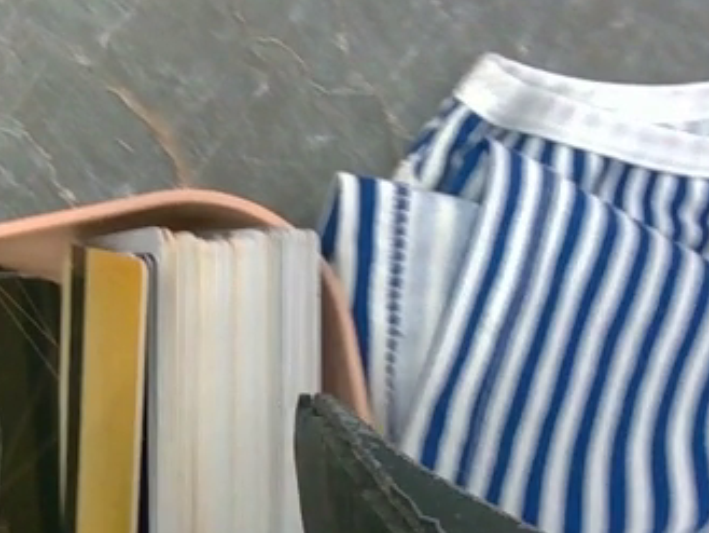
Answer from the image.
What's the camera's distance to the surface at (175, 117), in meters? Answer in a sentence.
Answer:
The surface at (175, 117) has a depth from the camera of 0.243 meters.
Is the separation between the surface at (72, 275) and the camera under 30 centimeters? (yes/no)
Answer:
yes
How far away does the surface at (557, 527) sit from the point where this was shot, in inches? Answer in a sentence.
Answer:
From the lens, the surface at (557, 527) is about 9.1 inches away.
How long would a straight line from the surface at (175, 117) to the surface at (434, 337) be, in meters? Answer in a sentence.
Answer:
The segment joining the surface at (175, 117) and the surface at (434, 337) has a length of 0.087 meters.
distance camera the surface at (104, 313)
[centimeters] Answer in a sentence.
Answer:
The z-distance from the camera to the surface at (104, 313) is 18.8 centimeters.
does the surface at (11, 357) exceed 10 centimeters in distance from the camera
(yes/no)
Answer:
yes
